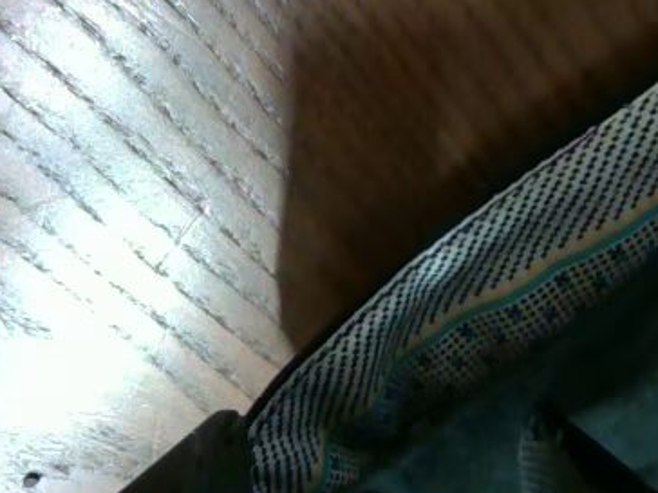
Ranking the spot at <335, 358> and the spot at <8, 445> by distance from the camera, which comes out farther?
The spot at <8, 445>, I'd say.
